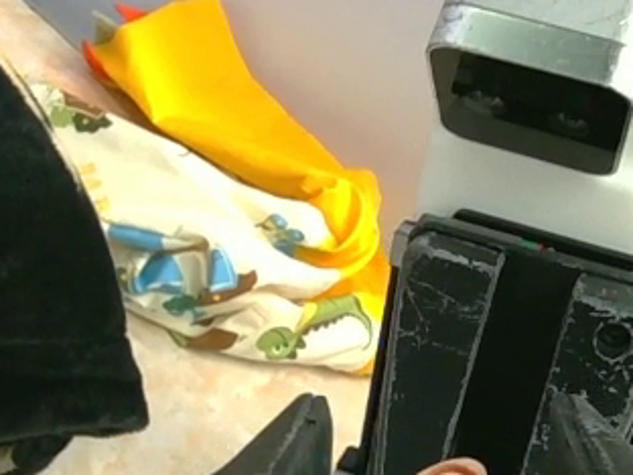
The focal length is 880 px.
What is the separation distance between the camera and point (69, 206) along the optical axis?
0.369 m

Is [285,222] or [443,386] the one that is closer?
[443,386]

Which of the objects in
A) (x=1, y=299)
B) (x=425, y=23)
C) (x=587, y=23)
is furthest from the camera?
(x=425, y=23)

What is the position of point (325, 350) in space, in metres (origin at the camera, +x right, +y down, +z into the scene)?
(0.008, 0.077, 0.598)

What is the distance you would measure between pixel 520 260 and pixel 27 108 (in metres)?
0.245

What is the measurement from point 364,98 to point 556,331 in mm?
583

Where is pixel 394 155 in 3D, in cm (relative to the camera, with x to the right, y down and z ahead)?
(6.8, -6.9, 75.0)

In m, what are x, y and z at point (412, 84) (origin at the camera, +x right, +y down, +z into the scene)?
(0.081, -0.126, 0.731)

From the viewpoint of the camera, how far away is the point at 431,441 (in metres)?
0.188

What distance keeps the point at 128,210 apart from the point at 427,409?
37.8cm

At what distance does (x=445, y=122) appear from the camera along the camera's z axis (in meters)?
0.199

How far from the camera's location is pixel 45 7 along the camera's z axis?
0.874 m

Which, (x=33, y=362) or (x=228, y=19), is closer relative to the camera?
(x=33, y=362)

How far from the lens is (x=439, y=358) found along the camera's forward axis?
19.0cm

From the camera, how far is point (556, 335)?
0.185 m

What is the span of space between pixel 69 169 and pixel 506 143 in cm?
23.2

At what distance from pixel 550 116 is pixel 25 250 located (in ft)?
0.766

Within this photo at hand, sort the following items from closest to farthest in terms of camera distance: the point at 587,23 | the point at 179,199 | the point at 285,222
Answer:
the point at 587,23, the point at 179,199, the point at 285,222

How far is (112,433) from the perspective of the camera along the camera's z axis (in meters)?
0.398

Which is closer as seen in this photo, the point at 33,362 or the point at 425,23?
the point at 33,362

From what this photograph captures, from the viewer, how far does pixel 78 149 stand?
1.845 feet

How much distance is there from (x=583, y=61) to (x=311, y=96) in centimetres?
62.1

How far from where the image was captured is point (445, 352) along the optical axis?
190mm
